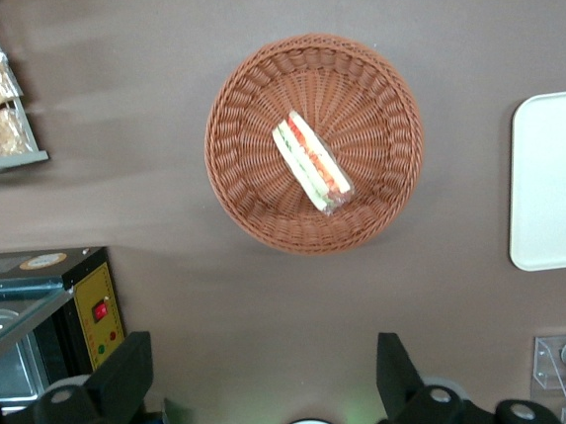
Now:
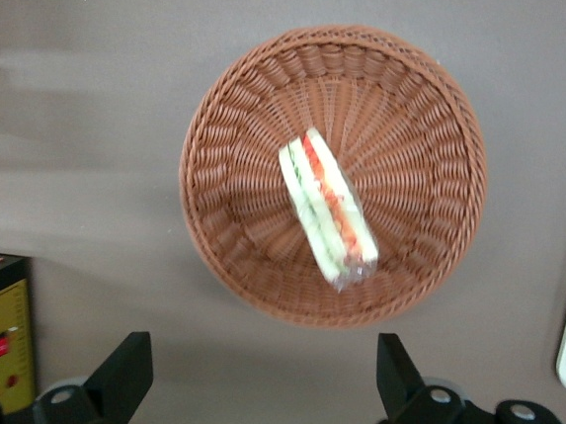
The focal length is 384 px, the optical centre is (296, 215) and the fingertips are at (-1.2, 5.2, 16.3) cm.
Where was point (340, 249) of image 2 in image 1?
[324, 188]
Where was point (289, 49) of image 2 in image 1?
[266, 59]
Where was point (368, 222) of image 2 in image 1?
[346, 171]
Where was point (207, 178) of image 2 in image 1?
[225, 161]
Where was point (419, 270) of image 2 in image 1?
[388, 198]
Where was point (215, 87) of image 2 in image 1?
[219, 95]
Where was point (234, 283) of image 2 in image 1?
[258, 232]
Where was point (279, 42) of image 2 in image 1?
[257, 56]
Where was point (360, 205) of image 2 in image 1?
[335, 158]
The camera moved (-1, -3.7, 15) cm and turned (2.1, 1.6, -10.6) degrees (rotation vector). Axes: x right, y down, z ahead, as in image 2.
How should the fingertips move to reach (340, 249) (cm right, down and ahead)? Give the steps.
In image 1: (324, 188)
Lens distortion: small
With the camera's turn undone = (324, 188) rotated by (-2.1, -1.6, 10.6) degrees = (316, 207)
Parallax in y = 207 - 249 = -42 px
Pixels from centre = 207 - 215 = -8 px
Depth = (focal length · move down - pixels from centre · move ahead) / parallax = (384 · (-3.7) - (-8) · 15) / (-42) = (-1420.8 - (-120)) / (-42) = -1300.8 / (-42) = 31.0 cm
Right of the camera = (x - centre x) · depth / focal length = (340 - 296) · 31.0 / 384 = 3.6 cm
Down from the camera = (y - centre y) · depth / focal length = (249 - 215) · 31.0 / 384 = 2.7 cm
From the fingertips = (right, down, depth) - fingertips = (3.6, 2.7, 31.0) - (-1.2, 5.2, 16.3) = (4.8, -2.5, 14.7) cm
Between the fingers? no
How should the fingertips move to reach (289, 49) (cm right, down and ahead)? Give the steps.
In image 1: (266, 59)
Lens distortion: small
With the camera's turn undone = (266, 59) rotated by (-2.1, -1.6, 10.6) degrees = (283, 71)
Parallax in y = 71 - 49 = 22 px
Pixels from centre = 71 - 215 = -144 px
Depth = (focal length · move down - pixels from centre · move ahead) / parallax = (384 · (-3.7) - (-144) · 15) / 22 = (-1420.8 - (-2160)) / 22 = 739.2 / 22 = 33.6 cm
Right of the camera = (x - centre x) · depth / focal length = (289 - 296) · 33.6 / 384 = -0.6 cm
Down from the camera = (y - centre y) · depth / focal length = (49 - 215) · 33.6 / 384 = -14.5 cm
From the fingertips = (right, down, depth) - fingertips = (-0.6, -14.5, 33.6) - (-1.2, 5.2, 16.3) = (0.6, -19.7, 17.3) cm
Between the fingers? no
